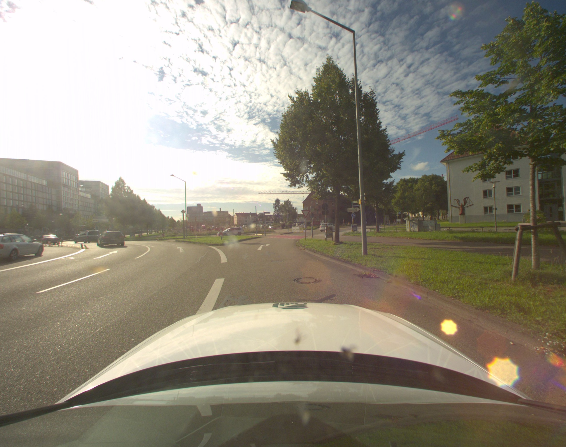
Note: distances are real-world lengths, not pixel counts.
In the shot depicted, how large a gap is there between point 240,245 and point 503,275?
15460 millimetres

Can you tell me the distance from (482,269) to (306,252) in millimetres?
7395

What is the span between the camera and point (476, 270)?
552 cm

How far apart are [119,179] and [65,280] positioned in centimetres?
5916

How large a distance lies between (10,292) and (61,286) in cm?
92

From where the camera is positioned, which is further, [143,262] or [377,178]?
[377,178]

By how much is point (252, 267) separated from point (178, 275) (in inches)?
97.0

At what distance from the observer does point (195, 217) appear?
102 feet

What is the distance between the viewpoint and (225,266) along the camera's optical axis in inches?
319

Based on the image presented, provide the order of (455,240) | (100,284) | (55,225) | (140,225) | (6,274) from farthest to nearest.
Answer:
(55,225) > (140,225) > (455,240) > (6,274) > (100,284)

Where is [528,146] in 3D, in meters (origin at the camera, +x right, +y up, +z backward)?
(4.85, 1.51, -4.26)

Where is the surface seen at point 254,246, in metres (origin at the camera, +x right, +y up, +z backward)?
(-2.38, -1.81, -15.77)

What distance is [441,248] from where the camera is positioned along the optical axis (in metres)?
9.53

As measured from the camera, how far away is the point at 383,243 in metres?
14.1

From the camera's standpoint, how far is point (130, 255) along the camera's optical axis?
41.1 ft

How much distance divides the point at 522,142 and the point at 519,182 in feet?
139

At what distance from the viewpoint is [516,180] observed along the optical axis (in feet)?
108

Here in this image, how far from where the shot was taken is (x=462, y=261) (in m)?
6.48

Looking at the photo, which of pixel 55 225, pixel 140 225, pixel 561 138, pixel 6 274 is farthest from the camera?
pixel 55 225

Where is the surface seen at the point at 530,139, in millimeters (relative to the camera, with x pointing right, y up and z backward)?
(4718, 1581, -4105)

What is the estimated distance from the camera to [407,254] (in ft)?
27.5

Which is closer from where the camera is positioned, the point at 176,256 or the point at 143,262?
the point at 143,262
